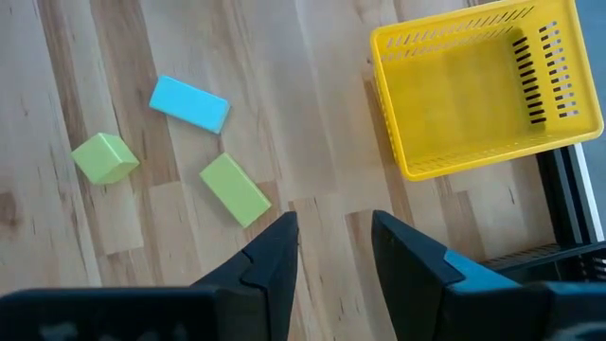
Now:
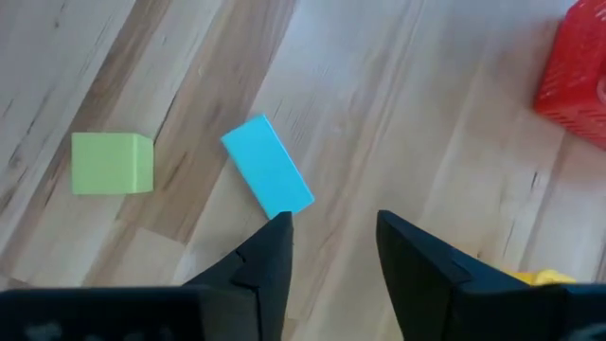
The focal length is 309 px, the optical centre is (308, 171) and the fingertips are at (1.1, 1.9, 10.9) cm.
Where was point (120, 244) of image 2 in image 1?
[146, 204]
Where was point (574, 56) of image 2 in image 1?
out of view
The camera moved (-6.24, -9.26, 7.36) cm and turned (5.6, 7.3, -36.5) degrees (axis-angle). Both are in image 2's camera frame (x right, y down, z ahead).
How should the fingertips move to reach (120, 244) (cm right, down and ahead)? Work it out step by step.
Match in image 1: (146, 204)
Lens distortion: small
Corrected for the turn = (146, 204) rotated by (-5.6, -7.3, 36.5) degrees = (99, 112)
Shift in y = 112 - 244 = -132 px
Pixels from centre = 112 - 171 = -59 px
Depth = (focal length * move down - pixels from centre * move ahead) / shift = (309 * (-9.26) - (-59) * 7.36) / (-132) = (-2861.34 - (-434.24)) / (-132) = -2427.1 / (-132) = 18.4 cm
Right of the camera = (x - centre x) * depth / focal length = (120 - 308) * 18.4 / 309 = -11.2 cm
Down from the camera = (y - centre y) * depth / focal length = (244 - 171) * 18.4 / 309 = 4.3 cm
Offset = (right, down, depth) - fingertips = (-11.2, 4.3, 18.4) - (1.1, 1.9, 10.9) = (-12.3, 2.4, 7.5) cm
Between the fingers? no
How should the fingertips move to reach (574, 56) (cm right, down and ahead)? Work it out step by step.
Match in image 1: out of view, so can't triangulate
Estimated depth ~ 21.5 cm
Right of the camera ~ 18.7 cm
Down from the camera ~ -8.2 cm
Offset = (right, down, depth) - fingertips = (18.7, -8.2, 21.5) - (1.1, 1.9, 10.9) = (17.6, -10.1, 10.6) cm
Between the fingers? no
